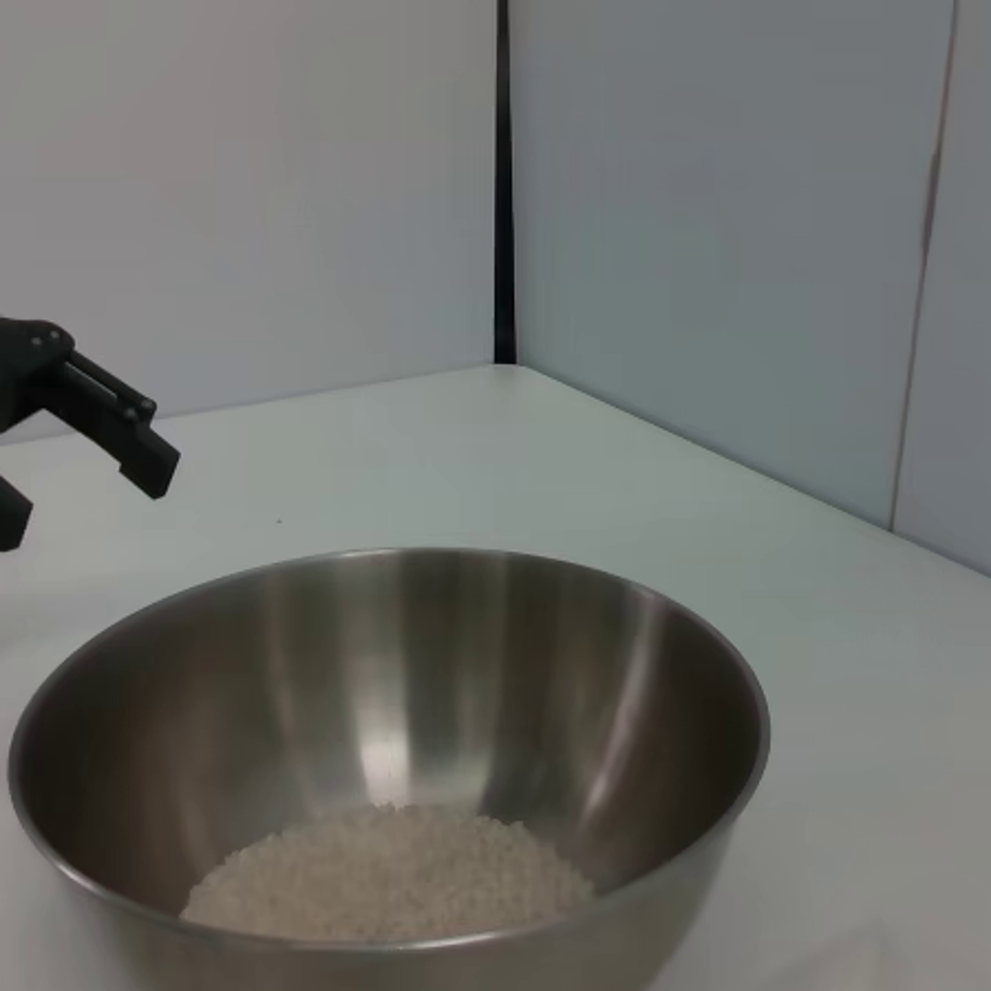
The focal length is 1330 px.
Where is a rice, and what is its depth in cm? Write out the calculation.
Location: (387, 872)
Edges: (200, 884), (573, 866)
Apparent size = sqrt((573 - 200)^2 + (884 - 866)^2) = 373 px
True size: about 12.5 cm
Distance from the camera = focal length * true size / apparent size = 1330 * 12.5 / 373 = 44.6 cm
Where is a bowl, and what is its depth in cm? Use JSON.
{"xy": [400, 665], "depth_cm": 50.2}
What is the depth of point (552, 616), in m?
0.493
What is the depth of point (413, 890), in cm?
45.9
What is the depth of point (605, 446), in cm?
86.9
